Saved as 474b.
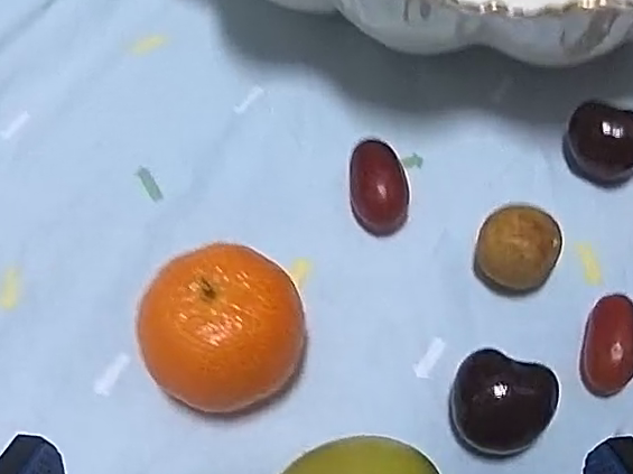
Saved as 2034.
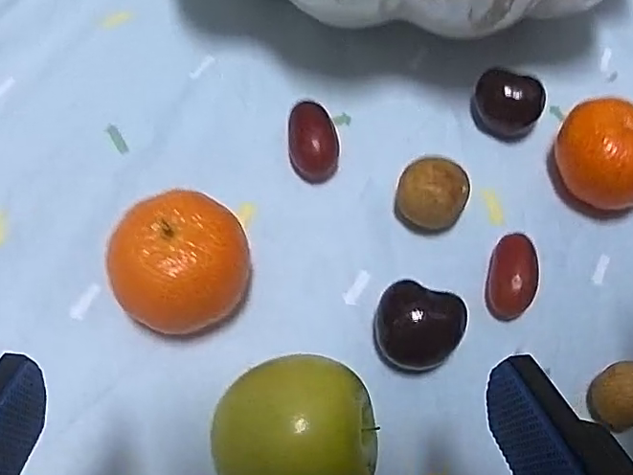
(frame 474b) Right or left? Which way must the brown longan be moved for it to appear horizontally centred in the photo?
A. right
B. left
B
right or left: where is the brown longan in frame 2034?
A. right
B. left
A
